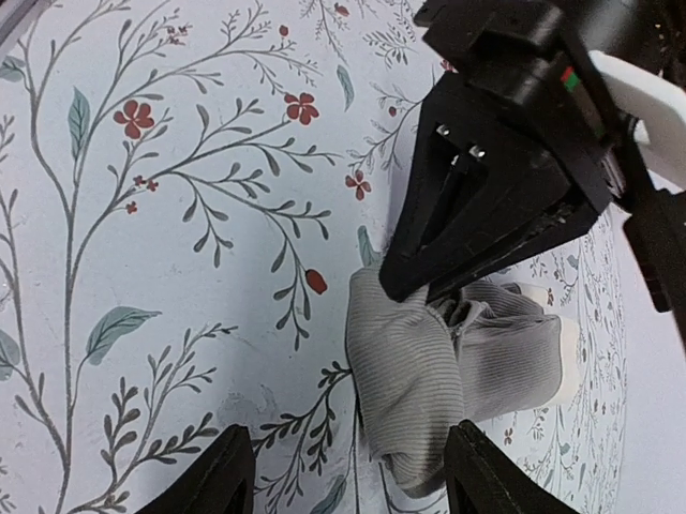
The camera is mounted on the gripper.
Determine whether the spot at pixel x=271, y=478 is positioned at a distance of less than 3 in from the camera. (Y/N)
Answer:
N
Tell me how much more distant the spot at pixel x=611, y=375 is than the tablecloth near x=161, y=268. A rough figure will do. Tell me briefly.
Answer:
My estimate is 10 in.
At what distance from the camera does the spot at pixel x=49, y=258 appear? A rough figure will do. Tell me briefly.
Answer:
Roughly 4 in.
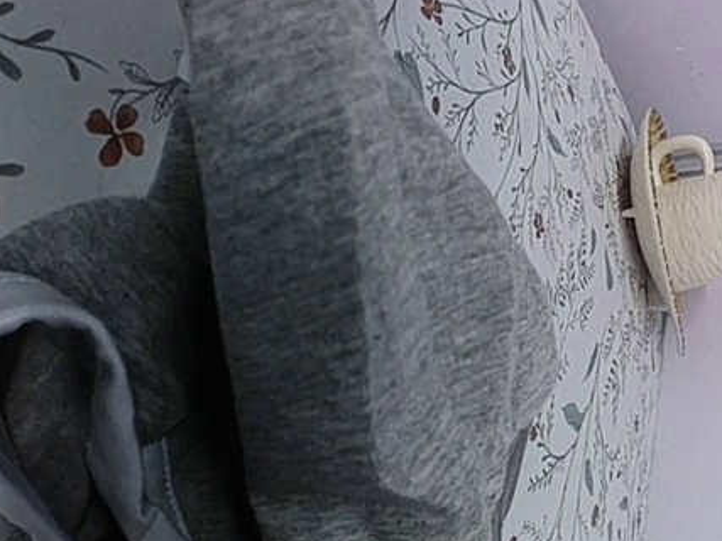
Determine whether the cup near x=704, y=229 is positioned at a distance of less than 30 in from the camera. (Y/N)
Answer:
Y
At what distance from the camera does the spot at pixel x=80, y=516 appear? A rough figure will do. Tell me briefly.
Answer:
Roughly 4 in.
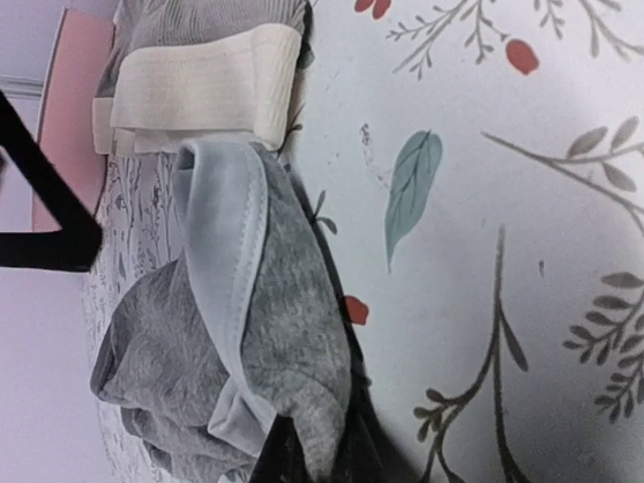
Determine whether the cream waistband near x=206, y=87 is positioned at a distance of less than 2.8 in from the camera. (Y/N)
Answer:
N
At what distance from the camera does the spot at pixel x=7, y=29 appear? A rough figure will do. Tell me briefly.
Answer:
Roughly 19 in.
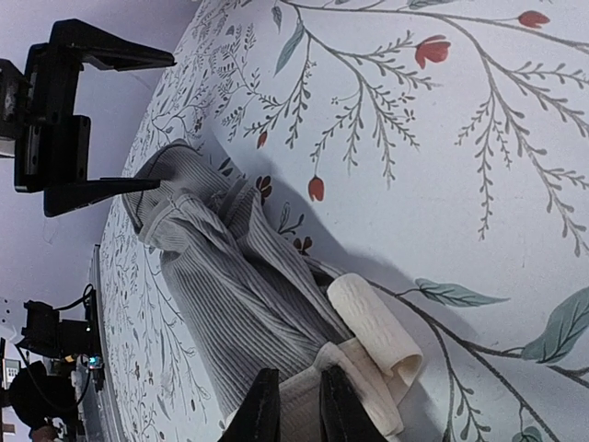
Determine whether the spot at pixel x=241, y=367 is positioned at a distance of less than 9 in from the camera. (Y/N)
Answer:
Y
At what distance from the camera does the spot at pixel x=534, y=72 appear? A rough figure will do. Tell me briefly.
Answer:
Roughly 3 in.
